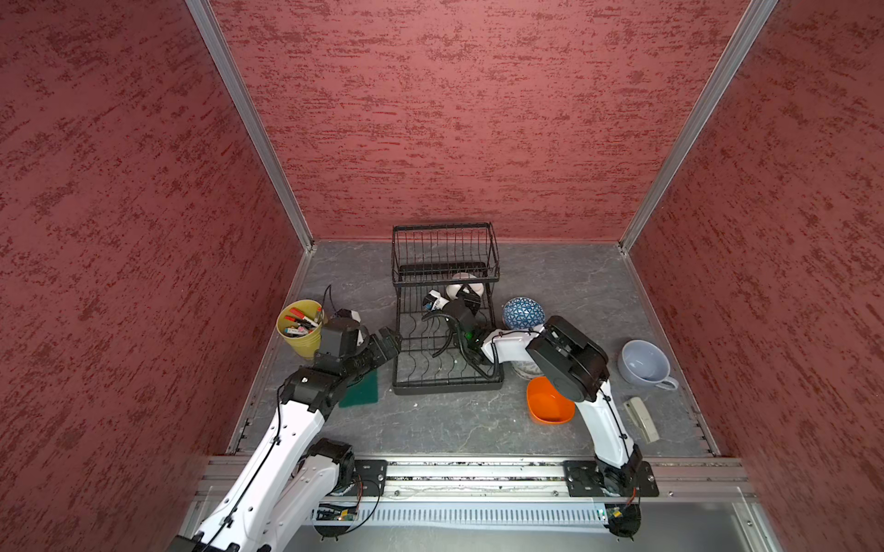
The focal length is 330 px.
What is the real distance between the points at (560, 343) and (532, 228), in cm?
67.9
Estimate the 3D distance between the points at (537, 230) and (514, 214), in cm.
12.7
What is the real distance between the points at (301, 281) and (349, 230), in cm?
24.6
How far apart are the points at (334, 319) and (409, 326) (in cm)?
39.7
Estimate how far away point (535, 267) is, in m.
1.170
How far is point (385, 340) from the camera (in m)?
0.707
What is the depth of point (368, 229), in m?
1.239
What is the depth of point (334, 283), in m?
1.113
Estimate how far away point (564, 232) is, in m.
1.242
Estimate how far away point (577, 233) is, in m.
1.248
